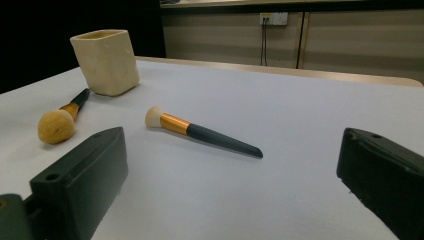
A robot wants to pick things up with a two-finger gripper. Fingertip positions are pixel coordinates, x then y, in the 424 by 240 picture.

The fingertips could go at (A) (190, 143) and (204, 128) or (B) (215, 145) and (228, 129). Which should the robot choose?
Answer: A

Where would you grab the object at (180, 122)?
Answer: [[182, 148], [208, 123]]

